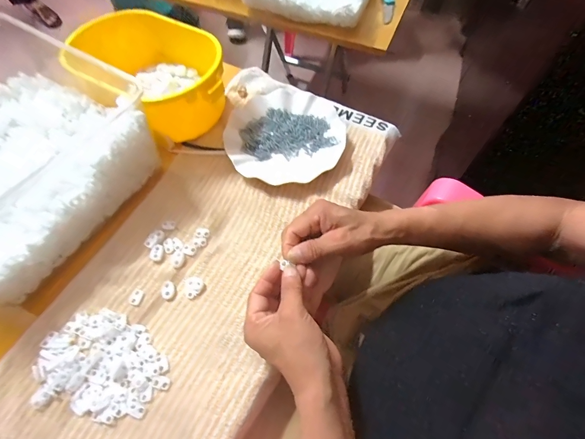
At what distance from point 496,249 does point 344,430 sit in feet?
0.835

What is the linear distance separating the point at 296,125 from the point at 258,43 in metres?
1.198

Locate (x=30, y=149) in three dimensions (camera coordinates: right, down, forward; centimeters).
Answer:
(-35.9, -9.6, 41.9)

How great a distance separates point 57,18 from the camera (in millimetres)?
1576

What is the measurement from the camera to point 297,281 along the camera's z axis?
0.326 meters

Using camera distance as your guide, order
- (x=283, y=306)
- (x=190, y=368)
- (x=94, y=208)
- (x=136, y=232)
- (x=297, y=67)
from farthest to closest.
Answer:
(x=297, y=67)
(x=136, y=232)
(x=94, y=208)
(x=190, y=368)
(x=283, y=306)

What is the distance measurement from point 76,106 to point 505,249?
1.934 ft

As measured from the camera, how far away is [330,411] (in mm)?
263

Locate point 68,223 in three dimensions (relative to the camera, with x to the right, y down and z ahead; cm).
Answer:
(-26.4, 0.4, 35.9)

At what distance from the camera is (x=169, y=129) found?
45.3cm

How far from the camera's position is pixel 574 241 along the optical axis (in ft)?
1.066

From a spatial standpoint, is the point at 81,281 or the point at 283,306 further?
the point at 81,281

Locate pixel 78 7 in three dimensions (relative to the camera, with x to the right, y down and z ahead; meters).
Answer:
(-1.123, -1.116, 1.603)

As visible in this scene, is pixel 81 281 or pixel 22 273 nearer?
pixel 22 273

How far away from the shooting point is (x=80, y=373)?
33.5 cm

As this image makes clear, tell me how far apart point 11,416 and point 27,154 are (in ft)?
1.040

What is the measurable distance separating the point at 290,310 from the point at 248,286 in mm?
103

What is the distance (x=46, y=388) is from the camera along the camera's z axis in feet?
1.078

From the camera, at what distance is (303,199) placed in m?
0.443

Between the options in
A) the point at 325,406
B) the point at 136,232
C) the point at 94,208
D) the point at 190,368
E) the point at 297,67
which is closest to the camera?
the point at 325,406

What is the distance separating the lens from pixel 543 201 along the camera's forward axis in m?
0.371

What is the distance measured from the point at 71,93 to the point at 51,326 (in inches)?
12.58

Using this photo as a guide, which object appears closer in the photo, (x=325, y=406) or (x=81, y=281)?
(x=325, y=406)
